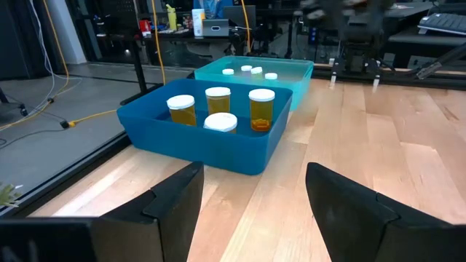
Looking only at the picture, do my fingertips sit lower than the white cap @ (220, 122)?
yes

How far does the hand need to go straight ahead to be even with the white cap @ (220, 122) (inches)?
8.4 inches

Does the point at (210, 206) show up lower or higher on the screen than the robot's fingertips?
lower

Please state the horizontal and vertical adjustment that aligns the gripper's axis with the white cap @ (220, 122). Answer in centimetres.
3.0 centimetres left; 4.1 centimetres down

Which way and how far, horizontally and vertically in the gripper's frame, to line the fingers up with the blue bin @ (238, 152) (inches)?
0.2 inches left; 2.9 inches down

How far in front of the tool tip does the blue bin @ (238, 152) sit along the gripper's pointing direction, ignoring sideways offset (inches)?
7.3 inches

